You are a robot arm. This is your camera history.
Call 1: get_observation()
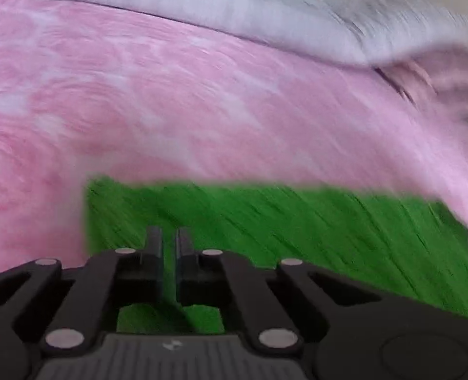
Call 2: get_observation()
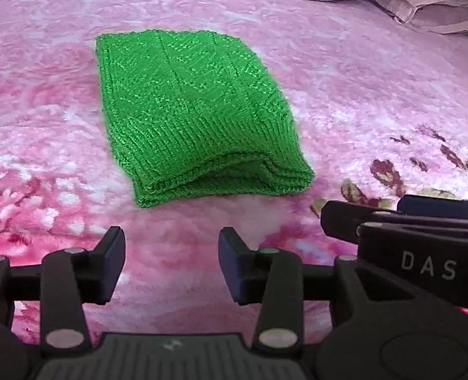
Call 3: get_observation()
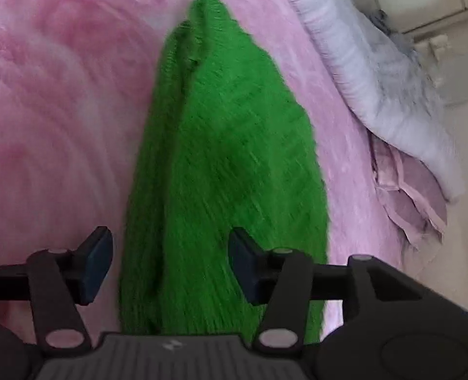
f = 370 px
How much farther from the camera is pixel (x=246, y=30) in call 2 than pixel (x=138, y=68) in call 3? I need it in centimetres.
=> 43.4 cm
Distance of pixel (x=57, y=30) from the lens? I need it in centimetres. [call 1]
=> 34.3 cm
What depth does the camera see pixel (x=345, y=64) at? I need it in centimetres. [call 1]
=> 77.7 cm
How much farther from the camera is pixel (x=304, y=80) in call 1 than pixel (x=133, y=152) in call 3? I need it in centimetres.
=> 39.3 cm
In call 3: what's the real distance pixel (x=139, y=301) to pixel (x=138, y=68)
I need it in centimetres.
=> 14.4 cm
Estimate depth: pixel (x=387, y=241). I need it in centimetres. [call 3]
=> 104.1 cm
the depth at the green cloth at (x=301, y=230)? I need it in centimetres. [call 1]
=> 24.4 cm
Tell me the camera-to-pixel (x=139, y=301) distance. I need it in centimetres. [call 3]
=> 16.5 cm
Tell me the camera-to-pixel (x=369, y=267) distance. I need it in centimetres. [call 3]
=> 9.4 cm
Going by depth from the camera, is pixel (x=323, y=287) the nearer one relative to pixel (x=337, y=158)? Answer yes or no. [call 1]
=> yes
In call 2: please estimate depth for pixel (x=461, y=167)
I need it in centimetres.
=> 43.7 cm
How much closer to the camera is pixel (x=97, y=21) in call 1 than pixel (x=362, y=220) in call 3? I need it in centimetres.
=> 37.4 cm
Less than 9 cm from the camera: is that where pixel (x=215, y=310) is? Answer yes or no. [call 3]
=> no
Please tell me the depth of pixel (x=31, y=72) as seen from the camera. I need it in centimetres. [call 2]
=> 42.2 cm
